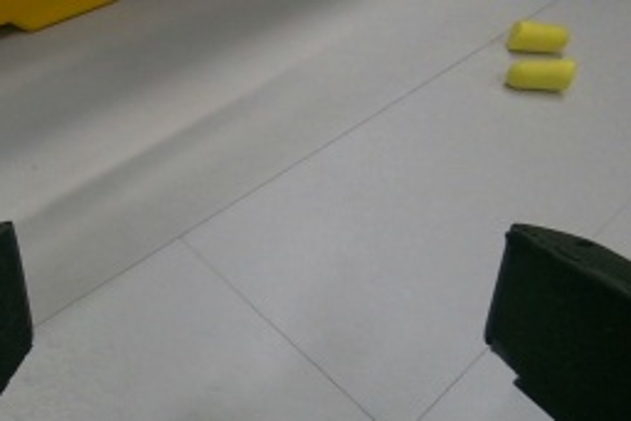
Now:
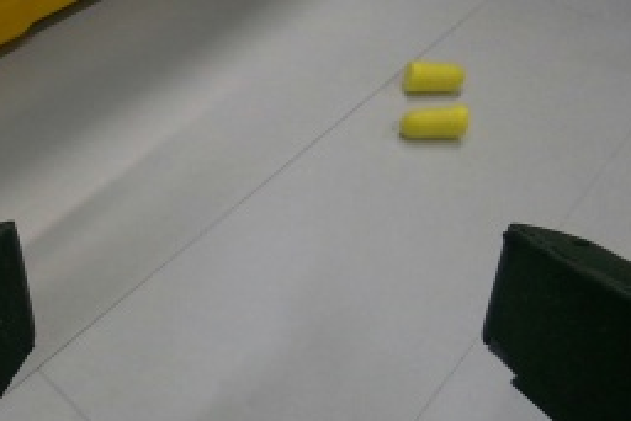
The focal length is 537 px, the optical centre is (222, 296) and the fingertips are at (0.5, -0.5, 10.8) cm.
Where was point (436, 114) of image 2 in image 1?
[543, 66]
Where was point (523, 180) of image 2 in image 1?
[621, 133]
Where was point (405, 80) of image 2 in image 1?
[510, 39]
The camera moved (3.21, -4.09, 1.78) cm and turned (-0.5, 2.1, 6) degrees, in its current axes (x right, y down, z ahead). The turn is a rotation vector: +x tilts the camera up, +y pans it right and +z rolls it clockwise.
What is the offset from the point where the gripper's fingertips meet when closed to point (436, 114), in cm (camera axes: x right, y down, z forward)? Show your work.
Same point in image 1: (543, 66)
Lens distortion: small
Without the rotation = (543, 66) rotated by (0.5, -2.1, -6) degrees = (493, 34)
Shift in y = 34 − 114 = -80 px
Pixels from centre = 34 − 296 = -262 px
Depth = (focal length × move down − pixels from centre × move ahead) / shift = (537 × (-4.09) − (-262) × 1.78) / (-80) = (-2196.33 − (-466.36)) / (-80) = -1729.97 / (-80) = 21.6 cm
Right of the camera = (x − centre x) × depth / focal length = (436 − 222) × 21.6 / 537 = 8.6 cm
Down from the camera = (y − centre y) × depth / focal length = (114 − 296) × 21.6 / 537 = -7.3 cm
Offset = (right, down, depth) − fingertips = (8.6, -7.3, 21.6) − (0.5, -0.5, 10.8) = (8.1, -6.8, 10.8) cm
Between the fingers? no
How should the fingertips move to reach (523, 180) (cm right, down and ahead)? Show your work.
Same point in image 1: (621, 133)
Lens distortion: small
Without the rotation = (621, 133) rotated by (0.5, -2.1, -6) degrees = (574, 93)
Shift in y = 93 − 180 = -87 px
Pixels from centre = 93 − 296 = -203 px
Depth = (focal length × move down − pixels from centre × move ahead) / shift = (537 × (-4.09) − (-203) × 1.78) / (-87) = (-2196.33 − (-361.34)) / (-87) = -1834.99 / (-87) = 21.1 cm
Right of the camera ≈ 12.0 cm
Down from the camera ≈ -4.6 cm
Offset = (right, down, depth) − fingertips = (12.0, -4.6, 21.1) − (0.5, -0.5, 10.8) = (11.5, -4.1, 10.3) cm
Between the fingers? no
